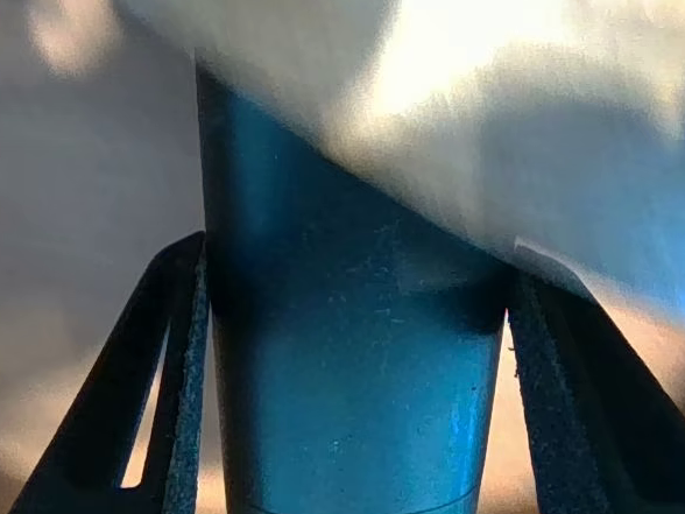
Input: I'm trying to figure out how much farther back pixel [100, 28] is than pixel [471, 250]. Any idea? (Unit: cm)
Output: approximately 3cm
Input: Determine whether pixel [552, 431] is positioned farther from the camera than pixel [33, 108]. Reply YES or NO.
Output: NO
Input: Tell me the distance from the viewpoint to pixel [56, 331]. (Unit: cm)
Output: approximately 19cm
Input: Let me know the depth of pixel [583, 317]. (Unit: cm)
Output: approximately 11cm
